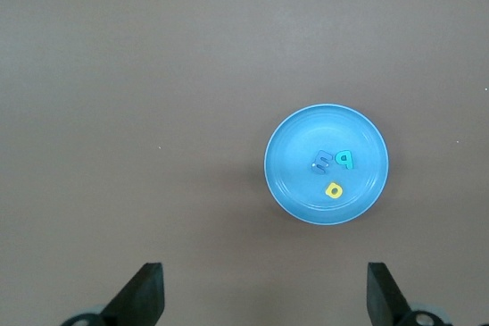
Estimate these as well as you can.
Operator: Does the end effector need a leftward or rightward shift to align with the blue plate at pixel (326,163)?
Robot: right
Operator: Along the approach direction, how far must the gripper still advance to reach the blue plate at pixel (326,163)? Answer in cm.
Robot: 40.4 centimetres
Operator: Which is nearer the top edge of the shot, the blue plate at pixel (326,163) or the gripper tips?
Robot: the blue plate at pixel (326,163)
